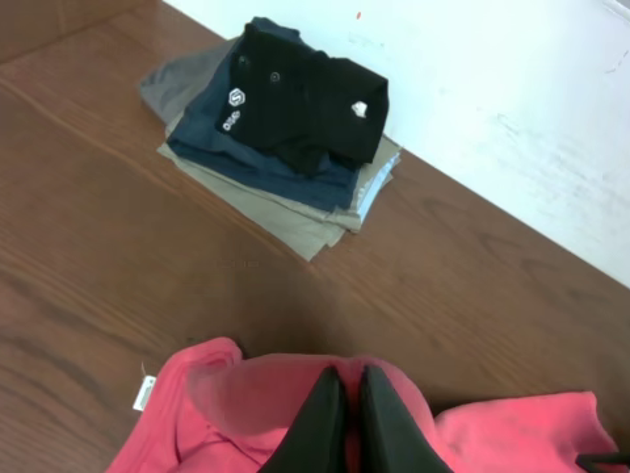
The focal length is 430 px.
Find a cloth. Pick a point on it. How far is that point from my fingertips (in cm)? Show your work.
Where the fingertips would meet: at (349, 387), depth ≈ 9.5 cm
Cloth: at (305, 107), depth ≈ 58.1 cm
Ahead = object depth − fingertip depth = 58.1 − 9.5 = 48.6 cm
Right of the fingertips ≈ -6.6 cm
Down from the fingertips ≈ -21.0 cm
Straight-line distance = √(ahead² + right² + down²) = √(48.6² + (-6.6)² + (-21.0)²) = 53.4 cm
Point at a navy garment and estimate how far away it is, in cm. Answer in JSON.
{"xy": [202, 145], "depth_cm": 54.5}
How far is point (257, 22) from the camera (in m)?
0.663
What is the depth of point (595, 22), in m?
0.566
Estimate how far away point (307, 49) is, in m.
0.615
